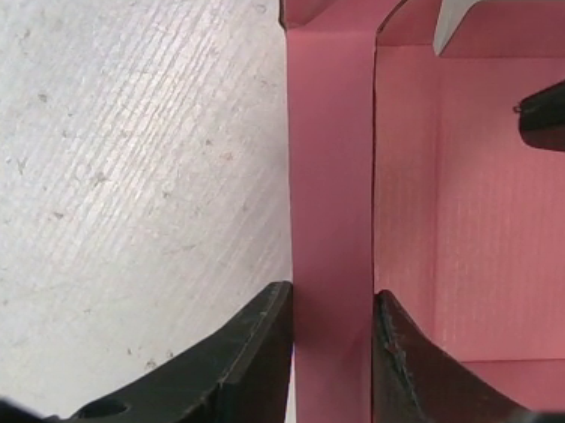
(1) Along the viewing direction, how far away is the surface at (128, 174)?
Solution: 21.0 cm
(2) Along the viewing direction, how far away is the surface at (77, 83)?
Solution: 20.3 cm
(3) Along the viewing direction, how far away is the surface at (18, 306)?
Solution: 22.0 cm
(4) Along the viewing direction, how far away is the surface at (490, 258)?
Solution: 21.3 cm
